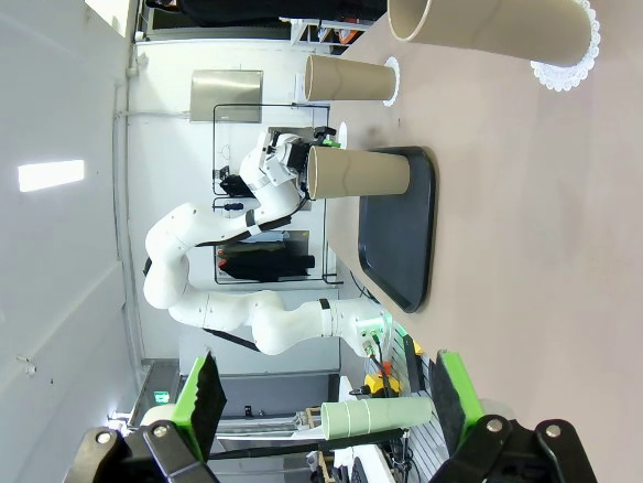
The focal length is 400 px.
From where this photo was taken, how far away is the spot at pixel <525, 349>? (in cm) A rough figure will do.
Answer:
36 centimeters.
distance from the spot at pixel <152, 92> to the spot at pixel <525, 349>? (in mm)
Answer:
About 4454 millimeters.
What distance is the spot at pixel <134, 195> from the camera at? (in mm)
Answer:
4045 millimeters, roughly.
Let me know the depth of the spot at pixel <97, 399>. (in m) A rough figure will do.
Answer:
Around 3.01 meters.
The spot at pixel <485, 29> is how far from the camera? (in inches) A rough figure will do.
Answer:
About 9 inches from the camera.
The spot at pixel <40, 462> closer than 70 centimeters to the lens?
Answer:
Nope
